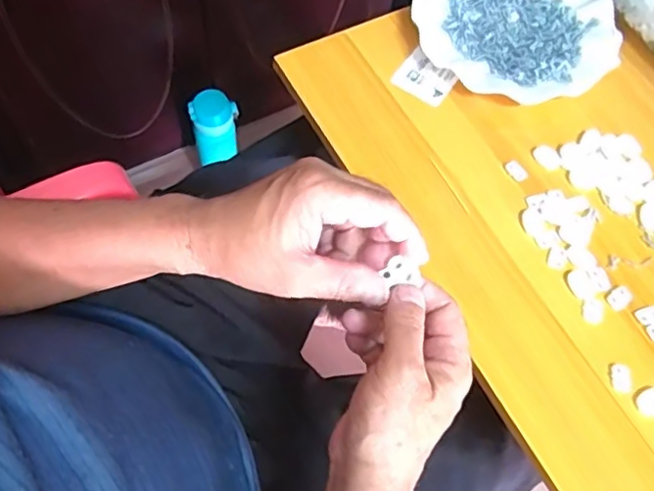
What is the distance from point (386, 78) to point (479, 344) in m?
0.251

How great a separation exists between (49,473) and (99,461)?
0.89 inches

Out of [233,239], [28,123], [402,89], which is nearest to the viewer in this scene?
[233,239]

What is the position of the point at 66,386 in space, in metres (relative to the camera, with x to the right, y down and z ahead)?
(-0.134, 0.073, 0.290)

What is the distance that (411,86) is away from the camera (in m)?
0.538

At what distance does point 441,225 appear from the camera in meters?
0.488

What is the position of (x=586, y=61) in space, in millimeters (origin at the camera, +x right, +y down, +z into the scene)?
(231, -164, 539)

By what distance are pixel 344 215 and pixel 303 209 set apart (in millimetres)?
24

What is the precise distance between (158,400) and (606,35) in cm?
50.5

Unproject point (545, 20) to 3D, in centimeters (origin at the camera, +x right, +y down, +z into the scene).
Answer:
(20.6, -21.3, 57.2)

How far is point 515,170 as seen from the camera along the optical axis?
50.3 centimetres

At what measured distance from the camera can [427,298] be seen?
0.366 meters

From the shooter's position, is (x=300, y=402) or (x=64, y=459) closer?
(x=64, y=459)

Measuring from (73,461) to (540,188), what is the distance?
0.404 meters

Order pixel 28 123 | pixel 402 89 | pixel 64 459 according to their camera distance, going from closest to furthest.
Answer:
pixel 64 459
pixel 402 89
pixel 28 123

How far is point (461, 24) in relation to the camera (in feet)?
1.831

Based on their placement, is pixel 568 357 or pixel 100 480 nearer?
pixel 100 480

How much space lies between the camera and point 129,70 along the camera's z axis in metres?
0.863

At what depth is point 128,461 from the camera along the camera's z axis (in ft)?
0.937

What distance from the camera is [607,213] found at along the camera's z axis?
49.1 centimetres

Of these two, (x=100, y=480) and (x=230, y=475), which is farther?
(x=230, y=475)

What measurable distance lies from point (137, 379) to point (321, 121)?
0.291 meters

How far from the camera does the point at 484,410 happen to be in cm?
48.9
